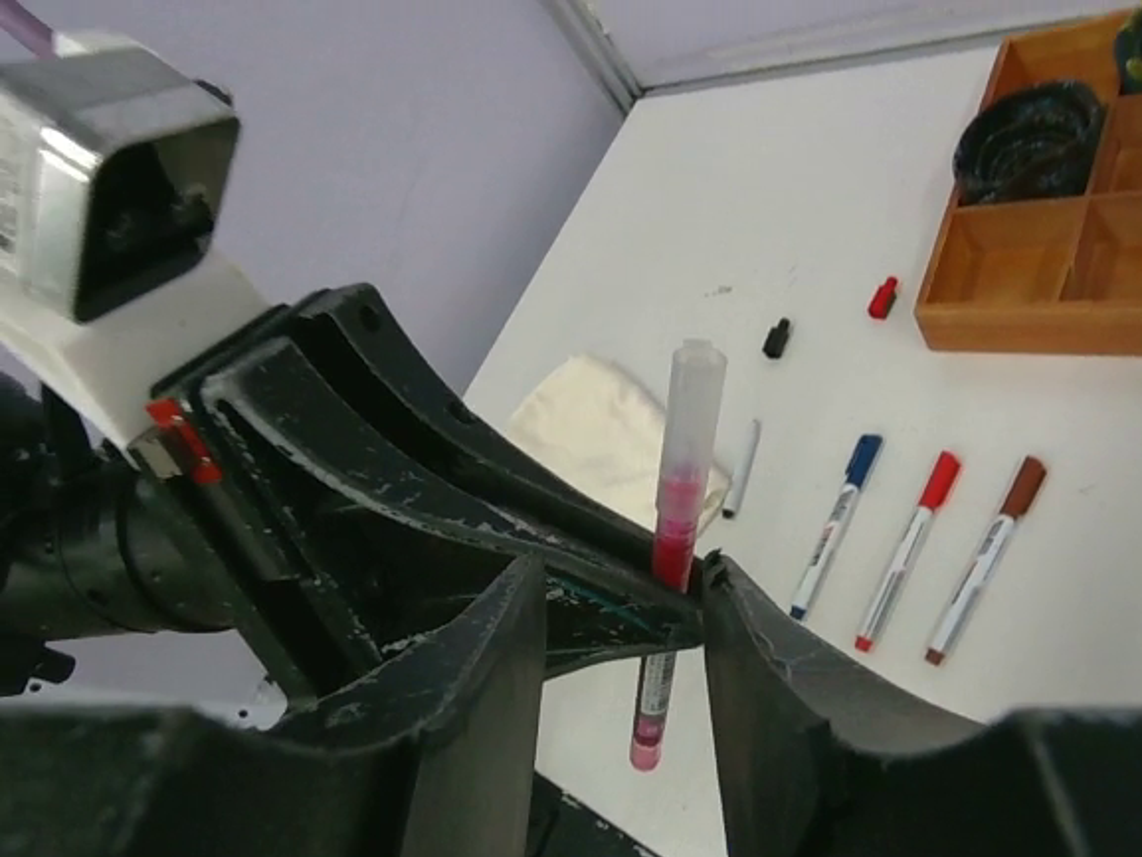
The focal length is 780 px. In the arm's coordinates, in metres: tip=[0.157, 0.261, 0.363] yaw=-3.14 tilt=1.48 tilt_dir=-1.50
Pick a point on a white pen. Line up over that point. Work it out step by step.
White pen: pixel (947, 466)
Where the gripper would land: (994, 814)
Offset right in the picture: about 0.020 m (measured parallel to the ground, though from here the point appears left of the landing spot)
Offset up in the picture: about 0.205 m
Picture right, in the arm's axes = (cos(yaw), sin(yaw)) = (cos(-3.14), sin(-3.14)) = (-1.000, -0.002)
Picture up, in the arm's axes = (-sin(yaw), cos(yaw)) = (0.002, -1.000)
Move = offset right * picture right + offset up * picture up = 0.020 * (-1.000, -0.002) + 0.205 * (0.002, -1.000) = (-0.020, -0.205) m
Target = tip + move = (0.157, 0.261) + (-0.020, -0.205) = (0.137, 0.056) m
Length of the move = sqrt((-0.020)^2 + (-0.205)^2) = 0.206 m
Lined up already (within 0.02 m)? 0.206 >= 0.02, so no
